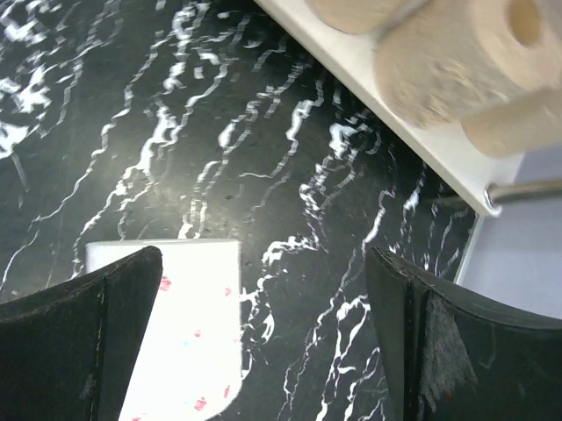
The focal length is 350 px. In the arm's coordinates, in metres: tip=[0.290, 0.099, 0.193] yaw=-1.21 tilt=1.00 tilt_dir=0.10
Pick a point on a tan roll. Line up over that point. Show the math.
Tan roll: pixel (463, 57)
Where the gripper would land: (215, 246)
Error right in the image ≈ 0.166 m
Error up in the image ≈ 0.136 m
Image right, in the arm's axes = (cos(yaw), sin(yaw)) = (cos(-1.21), sin(-1.21)) = (0.353, -0.936)
Image up, in the arm's axes = (-sin(yaw), cos(yaw)) = (0.936, 0.353)
Move = error right * image right + error up * image up = 0.166 * (0.353, -0.936) + 0.136 * (0.936, 0.353) = (0.186, -0.107) m
New position = tip + move = (0.290, 0.099) + (0.186, -0.107) = (0.476, -0.008) m
Distance to move = sqrt(0.186^2 + (-0.107)^2) = 0.215 m
Lined up before moving (within 0.02 m)? 0.215 >= 0.02, so no
